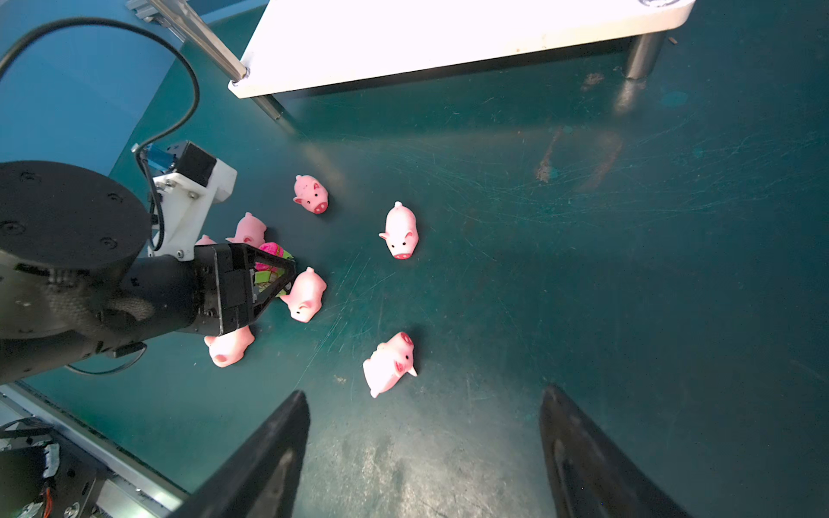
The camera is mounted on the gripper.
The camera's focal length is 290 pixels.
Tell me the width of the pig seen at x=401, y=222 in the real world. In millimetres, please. Around 33 mm
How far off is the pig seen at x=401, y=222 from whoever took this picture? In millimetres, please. Around 273 mm
